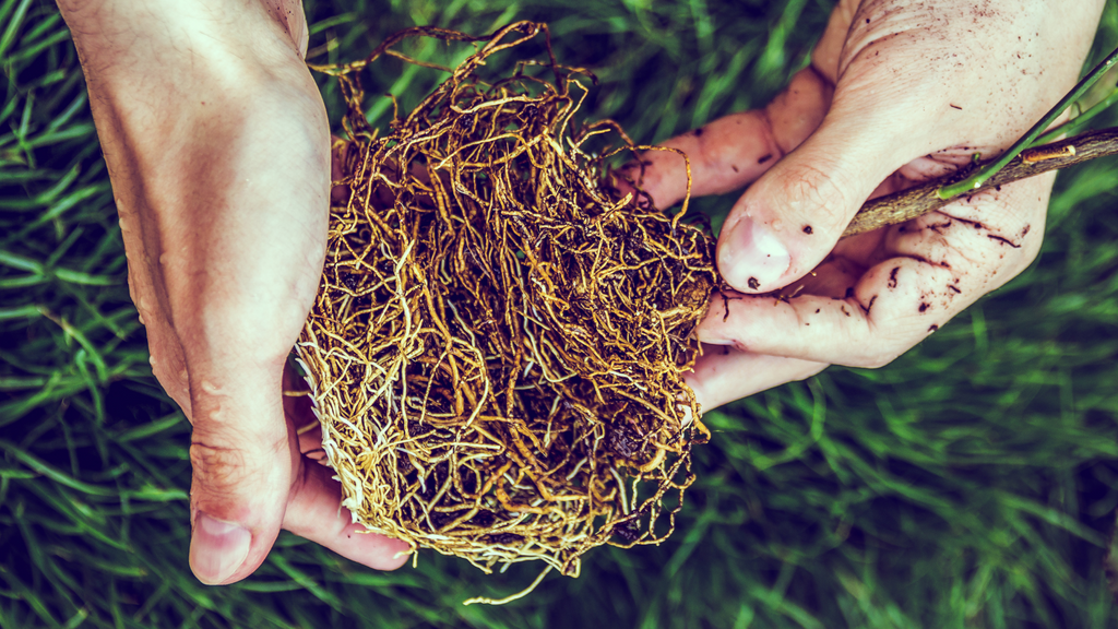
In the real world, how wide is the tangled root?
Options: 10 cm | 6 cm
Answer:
10 cm
